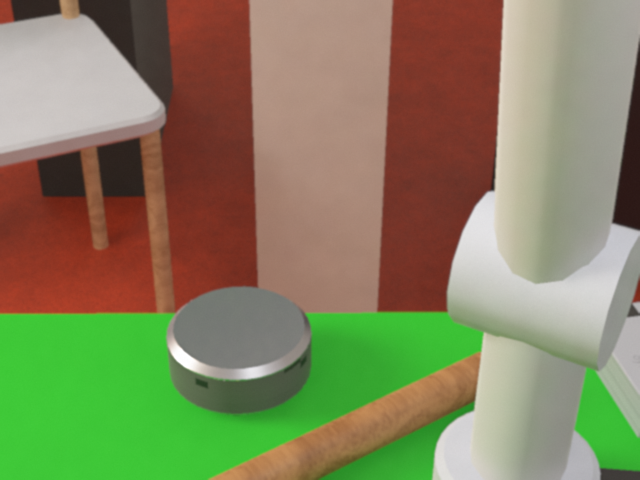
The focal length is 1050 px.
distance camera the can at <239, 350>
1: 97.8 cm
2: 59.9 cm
2
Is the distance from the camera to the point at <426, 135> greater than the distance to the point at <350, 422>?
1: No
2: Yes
2
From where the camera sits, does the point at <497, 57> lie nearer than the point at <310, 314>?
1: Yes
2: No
2
